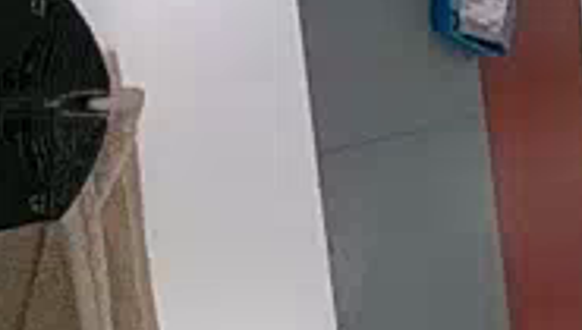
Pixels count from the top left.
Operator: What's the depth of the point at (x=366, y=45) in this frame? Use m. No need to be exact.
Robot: 1.7
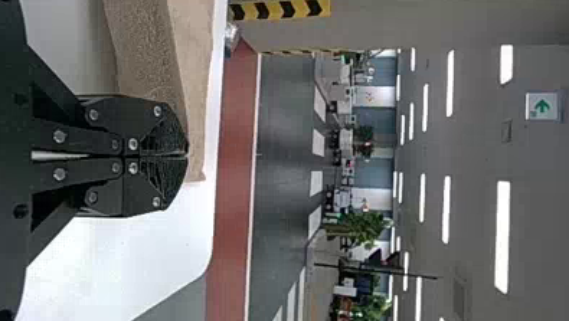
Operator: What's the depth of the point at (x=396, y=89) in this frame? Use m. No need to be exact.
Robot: 11.6
